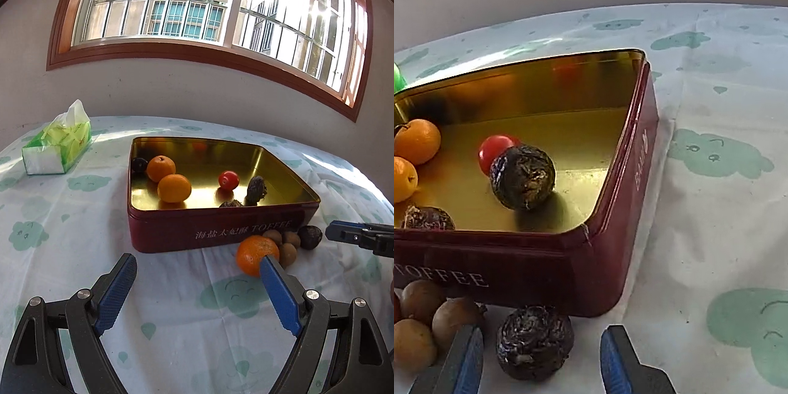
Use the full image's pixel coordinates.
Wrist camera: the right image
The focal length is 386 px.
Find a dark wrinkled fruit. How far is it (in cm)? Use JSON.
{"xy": [535, 341], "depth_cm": 13.9}
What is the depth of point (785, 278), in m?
0.14
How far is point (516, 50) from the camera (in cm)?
46.0
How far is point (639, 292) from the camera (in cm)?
16.4
